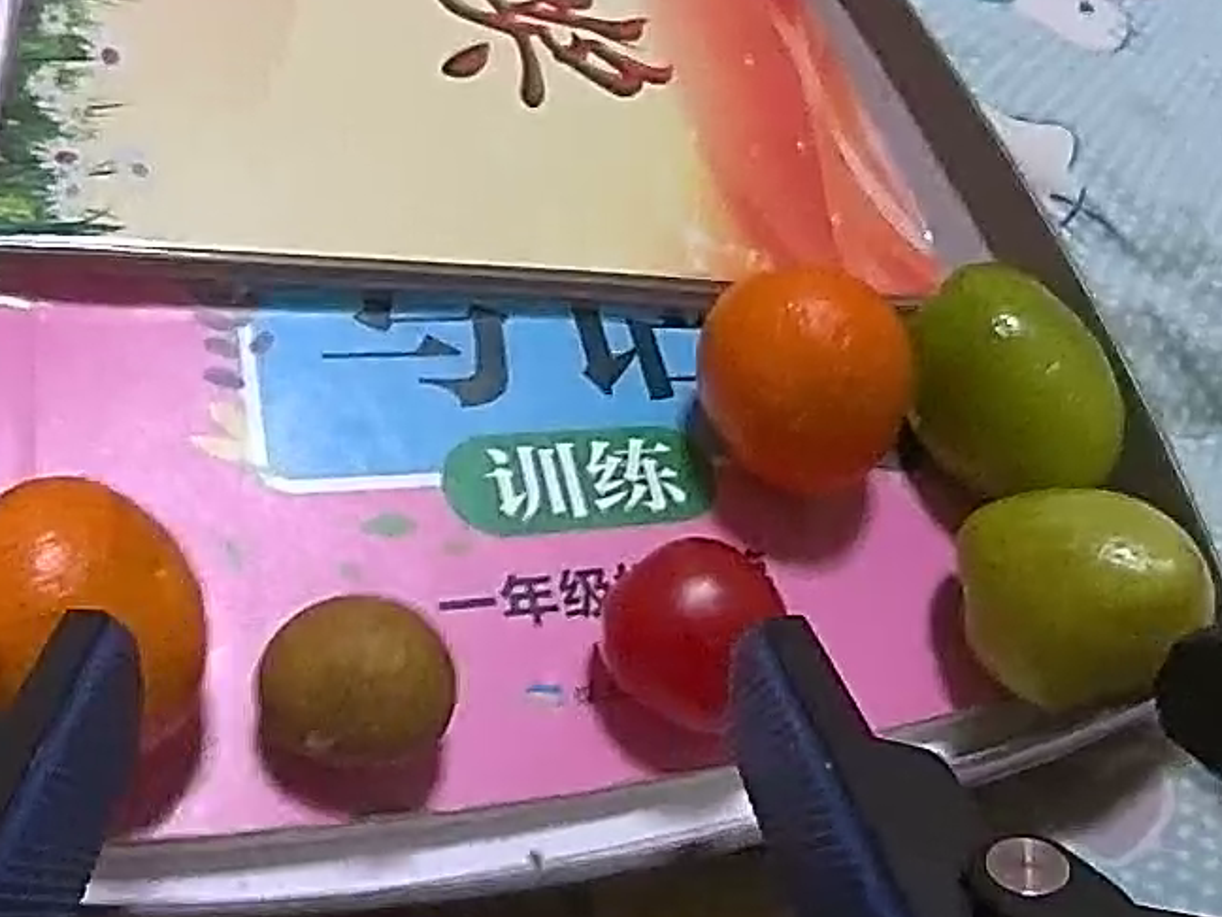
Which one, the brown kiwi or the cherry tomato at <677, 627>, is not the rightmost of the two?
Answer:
the brown kiwi
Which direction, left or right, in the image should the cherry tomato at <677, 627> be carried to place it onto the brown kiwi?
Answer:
left
